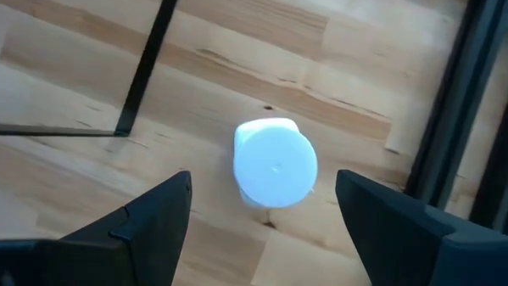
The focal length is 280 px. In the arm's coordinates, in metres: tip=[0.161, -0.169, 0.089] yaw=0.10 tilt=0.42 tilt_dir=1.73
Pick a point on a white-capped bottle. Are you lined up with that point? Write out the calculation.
White-capped bottle: at (275, 165)
Where the gripper would land: (266, 178)
Gap right in the picture: about 0.005 m
Gap up in the picture: about 0.006 m
Picture right, in the arm's axes = (cos(yaw), sin(yaw)) = (cos(0.10), sin(0.10)) = (0.995, 0.100)
Picture up, in the arm's axes = (-sin(yaw), cos(yaw)) = (-0.100, 0.995)
Move = gap right * picture right + gap up * picture up = 0.005 * (0.995, 0.100) + 0.006 * (-0.100, 0.995) = (0.004, 0.006) m
Target = tip + move = (0.161, -0.169) + (0.004, 0.006) = (0.165, -0.163) m
Length of the move = sqrt(0.004^2 + 0.006^2) = 0.007 m
Lined up (within 0.02 m)? 0.007 < 0.02, so yes
